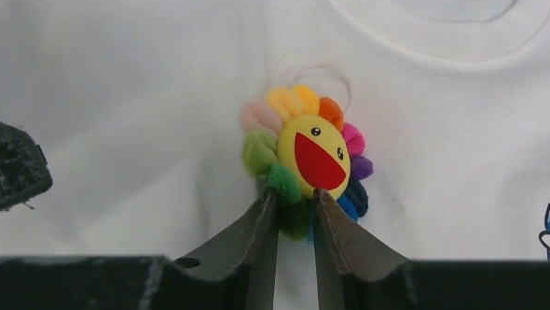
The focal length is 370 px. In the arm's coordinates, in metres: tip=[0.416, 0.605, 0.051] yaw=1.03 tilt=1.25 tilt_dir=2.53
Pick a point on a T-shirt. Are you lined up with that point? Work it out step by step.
T-shirt: pixel (449, 41)
Spot straight below the gripper: (294, 195)
Gap right in the picture: about 0.096 m
Gap up in the picture: about 0.100 m
Picture right, in the arm's axes = (cos(yaw), sin(yaw)) = (cos(1.03), sin(1.03)) = (0.515, 0.857)
Picture up, in the arm's axes = (-sin(yaw), cos(yaw)) = (-0.857, 0.515)
Move = gap right * picture right + gap up * picture up = 0.096 * (0.515, 0.857) + 0.100 * (-0.857, 0.515) = (-0.036, 0.134) m
Target = tip + move = (0.416, 0.605) + (-0.036, 0.134) = (0.380, 0.739) m
Distance to move = sqrt((-0.036)^2 + 0.134^2) = 0.139 m
Lined up (within 0.02 m)? 0.139 >= 0.02, so no
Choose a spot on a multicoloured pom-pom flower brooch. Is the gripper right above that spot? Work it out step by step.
Multicoloured pom-pom flower brooch: pixel (300, 146)
Spot straight below the gripper: (294, 195)
Gap right in the picture: about 0.000 m
Gap up in the picture: about 0.017 m
Picture right, in the arm's axes = (cos(yaw), sin(yaw)) = (cos(1.03), sin(1.03)) = (0.515, 0.857)
Picture up, in the arm's axes = (-sin(yaw), cos(yaw)) = (-0.857, 0.515)
Move = gap right * picture right + gap up * picture up = 0.000 * (0.515, 0.857) + 0.017 * (-0.857, 0.515) = (-0.015, 0.009) m
Target = tip + move = (0.416, 0.605) + (-0.015, 0.009) = (0.401, 0.614) m
Distance to move = sqrt((-0.015)^2 + 0.009^2) = 0.017 m
Lined up (within 0.02 m)? 0.017 < 0.02, so yes
